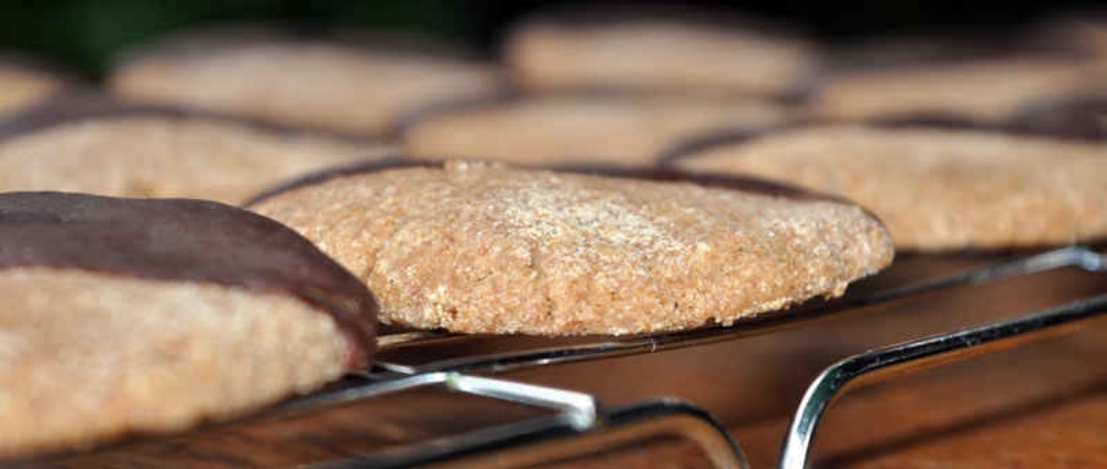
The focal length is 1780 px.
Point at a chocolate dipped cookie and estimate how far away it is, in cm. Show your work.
Pixel: (576, 244)
Edges: (249, 205), (891, 255)
Span in the image = √((891 − 249)² + (255 − 205)²) = 644 px
Actual span ≈ 6.3 cm
Depth = focal length × actual span / span in the image = 1780 × 6.3 / 644 = 17.4 cm
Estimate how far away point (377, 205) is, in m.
0.181
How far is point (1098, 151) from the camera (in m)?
0.227
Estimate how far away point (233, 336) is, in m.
0.152
